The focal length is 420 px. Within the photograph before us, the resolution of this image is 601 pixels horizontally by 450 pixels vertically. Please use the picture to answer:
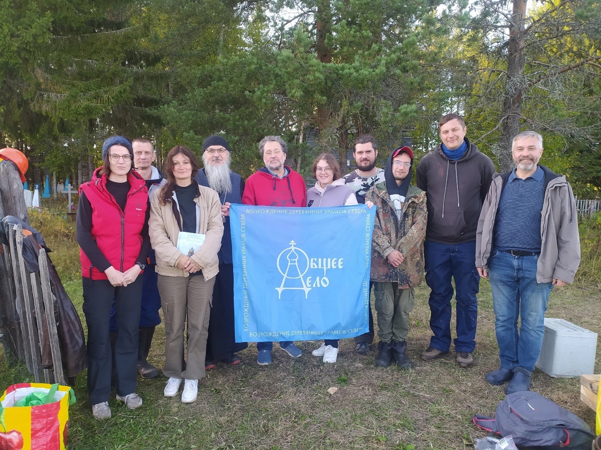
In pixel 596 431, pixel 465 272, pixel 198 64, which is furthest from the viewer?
pixel 198 64

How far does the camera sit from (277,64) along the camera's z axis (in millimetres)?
9344

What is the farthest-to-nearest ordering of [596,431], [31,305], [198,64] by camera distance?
[198,64] > [31,305] > [596,431]

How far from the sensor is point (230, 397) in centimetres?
369

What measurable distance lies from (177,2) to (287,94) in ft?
13.2

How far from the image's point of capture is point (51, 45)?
33.7 ft

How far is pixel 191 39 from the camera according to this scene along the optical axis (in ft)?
41.0

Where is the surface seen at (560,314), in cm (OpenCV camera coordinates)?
(393, 136, 627)

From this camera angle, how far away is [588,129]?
1090 cm

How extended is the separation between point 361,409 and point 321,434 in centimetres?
49

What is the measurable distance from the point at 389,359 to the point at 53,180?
36953 millimetres

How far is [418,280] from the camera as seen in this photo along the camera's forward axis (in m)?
4.05

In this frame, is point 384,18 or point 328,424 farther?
point 384,18

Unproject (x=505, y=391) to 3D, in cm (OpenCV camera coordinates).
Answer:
(186, 151, 377)

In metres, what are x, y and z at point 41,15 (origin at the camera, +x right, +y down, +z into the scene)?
(-5.99, -4.85, 9.60)

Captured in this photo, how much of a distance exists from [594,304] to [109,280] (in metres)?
7.25

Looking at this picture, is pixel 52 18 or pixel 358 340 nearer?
pixel 358 340

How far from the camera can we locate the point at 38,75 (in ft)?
33.0

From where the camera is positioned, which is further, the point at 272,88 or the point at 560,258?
the point at 272,88

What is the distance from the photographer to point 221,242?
410cm

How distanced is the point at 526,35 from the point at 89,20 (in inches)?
444

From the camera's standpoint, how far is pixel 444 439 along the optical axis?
3084mm

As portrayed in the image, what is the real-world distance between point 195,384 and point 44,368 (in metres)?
1.18
